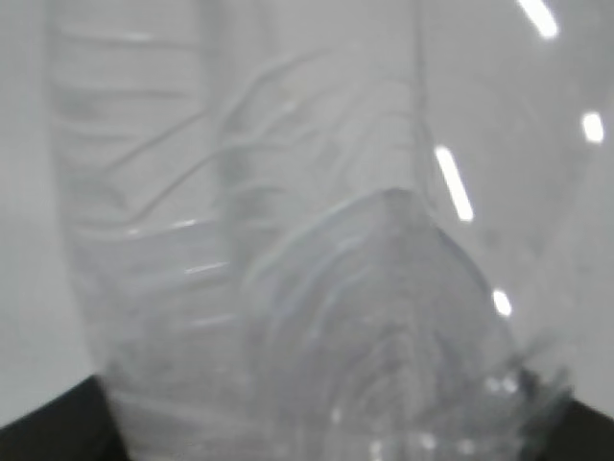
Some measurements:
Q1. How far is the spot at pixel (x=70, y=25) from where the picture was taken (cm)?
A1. Approx. 34.6cm

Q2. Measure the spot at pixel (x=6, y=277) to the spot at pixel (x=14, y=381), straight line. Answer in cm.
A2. Approx. 7.5cm

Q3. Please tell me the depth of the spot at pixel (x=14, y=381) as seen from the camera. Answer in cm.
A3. Approx. 33.0cm

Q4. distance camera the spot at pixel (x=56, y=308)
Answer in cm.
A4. Approx. 35.7cm

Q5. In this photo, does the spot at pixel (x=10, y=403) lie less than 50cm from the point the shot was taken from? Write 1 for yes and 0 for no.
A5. 1

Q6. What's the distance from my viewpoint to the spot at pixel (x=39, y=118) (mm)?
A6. Approx. 335mm

